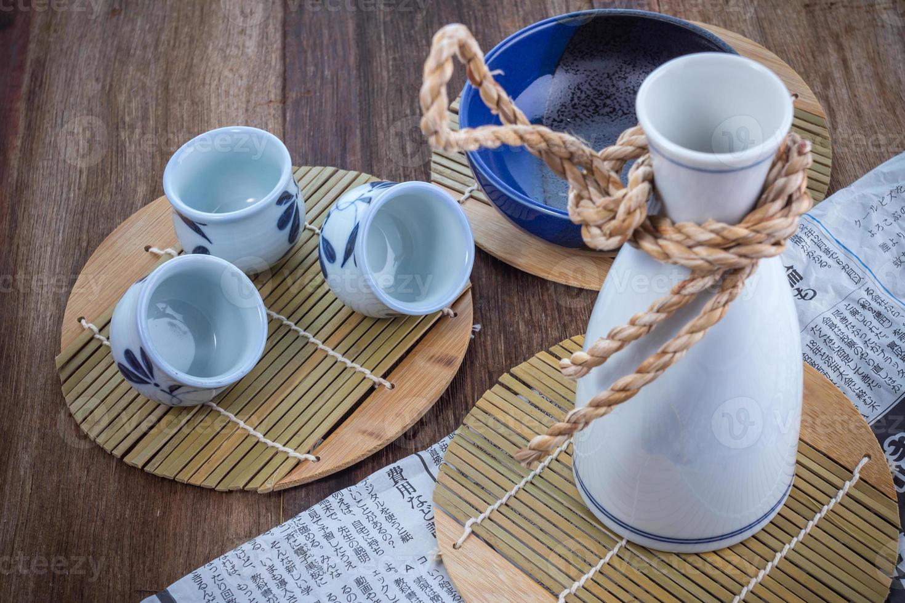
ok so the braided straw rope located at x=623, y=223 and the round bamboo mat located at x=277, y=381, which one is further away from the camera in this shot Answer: the round bamboo mat
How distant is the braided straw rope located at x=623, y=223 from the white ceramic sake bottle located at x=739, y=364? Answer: around 60 mm
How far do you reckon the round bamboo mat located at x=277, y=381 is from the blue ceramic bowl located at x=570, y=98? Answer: around 165 mm
